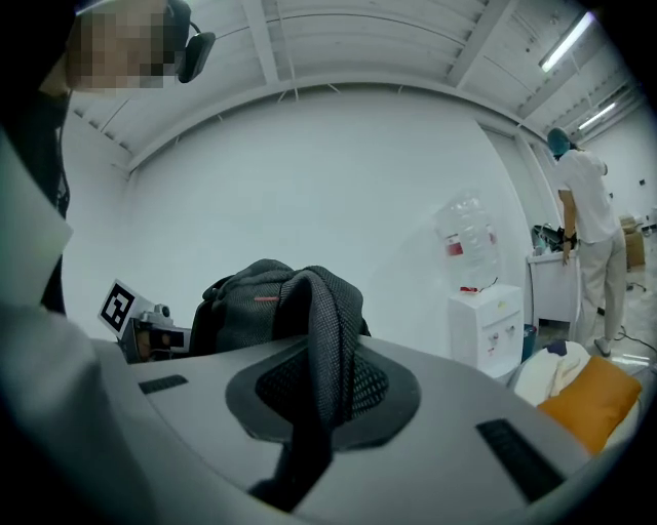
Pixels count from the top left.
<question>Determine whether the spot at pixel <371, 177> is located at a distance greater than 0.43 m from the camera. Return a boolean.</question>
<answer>true</answer>
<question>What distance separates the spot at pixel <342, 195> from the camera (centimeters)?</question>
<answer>89.4 cm</answer>
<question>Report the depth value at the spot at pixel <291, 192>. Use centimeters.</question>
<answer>90.2 cm</answer>
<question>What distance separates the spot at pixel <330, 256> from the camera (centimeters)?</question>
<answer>85.6 cm</answer>
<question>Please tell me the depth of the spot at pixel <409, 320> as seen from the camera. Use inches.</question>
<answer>31.9 in</answer>
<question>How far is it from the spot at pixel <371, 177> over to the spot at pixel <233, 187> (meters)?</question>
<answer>0.924 m</answer>
